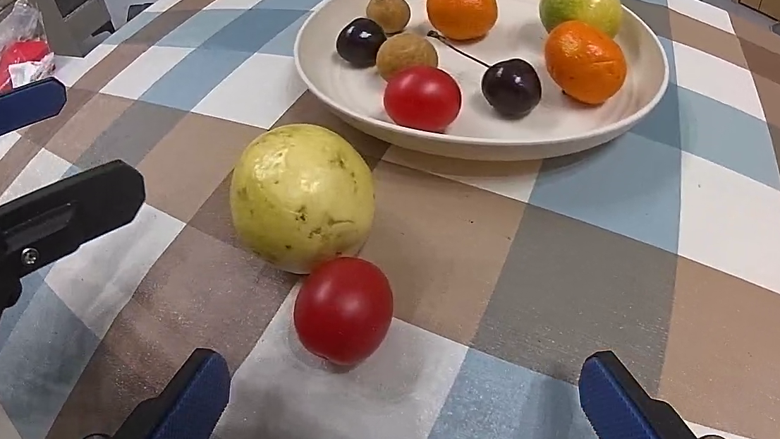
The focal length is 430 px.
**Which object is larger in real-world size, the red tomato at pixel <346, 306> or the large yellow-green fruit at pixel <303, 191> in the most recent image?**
large yellow-green fruit

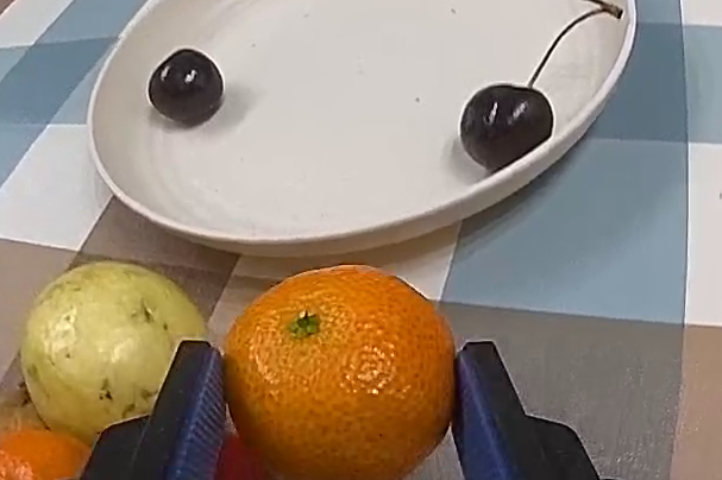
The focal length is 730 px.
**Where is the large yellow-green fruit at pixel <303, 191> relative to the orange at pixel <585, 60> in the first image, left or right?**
left

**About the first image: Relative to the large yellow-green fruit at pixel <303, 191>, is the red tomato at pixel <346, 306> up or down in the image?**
down

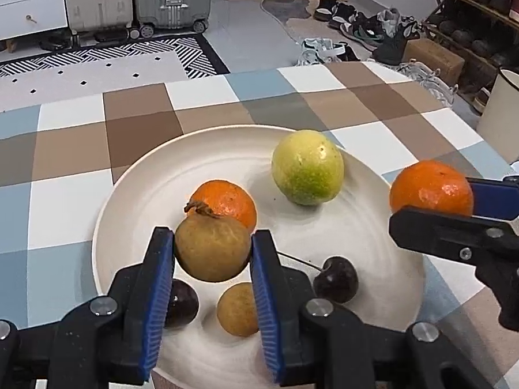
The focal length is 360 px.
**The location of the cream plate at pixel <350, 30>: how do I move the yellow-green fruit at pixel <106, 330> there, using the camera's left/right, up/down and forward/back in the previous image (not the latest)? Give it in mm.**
66 right; 108 up; 149 forward

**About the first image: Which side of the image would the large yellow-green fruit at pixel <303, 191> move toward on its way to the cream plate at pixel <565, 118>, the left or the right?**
right

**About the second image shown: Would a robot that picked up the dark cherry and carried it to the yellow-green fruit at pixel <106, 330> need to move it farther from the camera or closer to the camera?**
closer

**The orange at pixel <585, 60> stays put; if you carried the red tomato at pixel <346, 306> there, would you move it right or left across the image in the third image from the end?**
right

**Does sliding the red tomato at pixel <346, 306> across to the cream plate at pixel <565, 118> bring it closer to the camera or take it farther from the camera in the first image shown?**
farther

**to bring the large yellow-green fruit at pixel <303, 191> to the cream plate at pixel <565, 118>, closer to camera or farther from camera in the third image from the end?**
farther

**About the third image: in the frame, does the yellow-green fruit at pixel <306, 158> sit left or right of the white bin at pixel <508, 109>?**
left

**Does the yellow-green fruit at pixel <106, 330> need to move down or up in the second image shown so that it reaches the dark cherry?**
up

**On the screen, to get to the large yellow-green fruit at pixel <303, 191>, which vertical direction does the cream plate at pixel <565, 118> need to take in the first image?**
down

